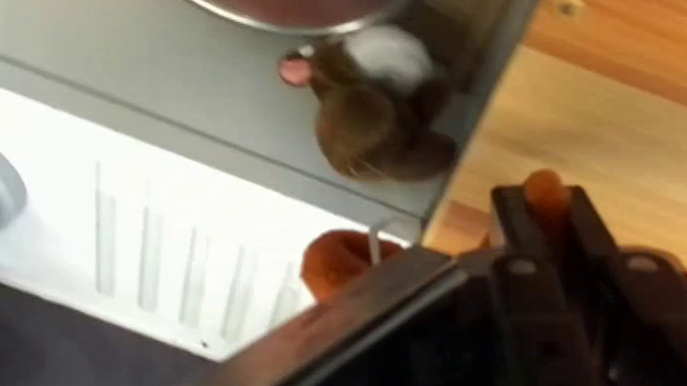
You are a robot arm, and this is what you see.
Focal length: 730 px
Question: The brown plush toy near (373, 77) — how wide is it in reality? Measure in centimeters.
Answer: 4.6

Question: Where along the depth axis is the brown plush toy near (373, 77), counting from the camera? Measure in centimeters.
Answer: 23.3

